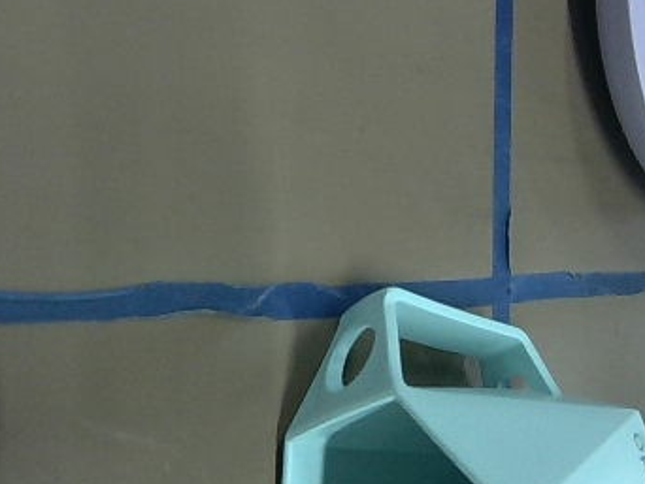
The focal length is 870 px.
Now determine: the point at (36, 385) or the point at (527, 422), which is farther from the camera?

the point at (527, 422)

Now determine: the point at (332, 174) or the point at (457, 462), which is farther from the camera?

the point at (332, 174)

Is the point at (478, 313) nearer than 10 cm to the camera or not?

no

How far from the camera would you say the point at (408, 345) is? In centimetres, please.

about 28.0 cm

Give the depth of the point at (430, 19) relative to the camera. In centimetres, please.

about 28.9 cm

